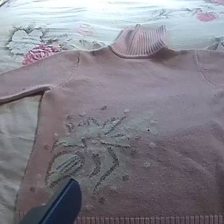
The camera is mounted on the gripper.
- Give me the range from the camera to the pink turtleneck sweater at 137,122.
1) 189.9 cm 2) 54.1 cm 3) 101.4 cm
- 2
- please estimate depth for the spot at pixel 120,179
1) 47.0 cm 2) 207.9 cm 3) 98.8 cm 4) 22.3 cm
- 1
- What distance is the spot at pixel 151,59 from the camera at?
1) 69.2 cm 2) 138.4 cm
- 1
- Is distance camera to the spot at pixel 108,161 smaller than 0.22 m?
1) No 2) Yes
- 1
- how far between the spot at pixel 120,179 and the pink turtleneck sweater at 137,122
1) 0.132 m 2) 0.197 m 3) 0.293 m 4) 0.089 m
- 1
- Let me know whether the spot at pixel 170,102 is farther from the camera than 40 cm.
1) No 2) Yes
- 2
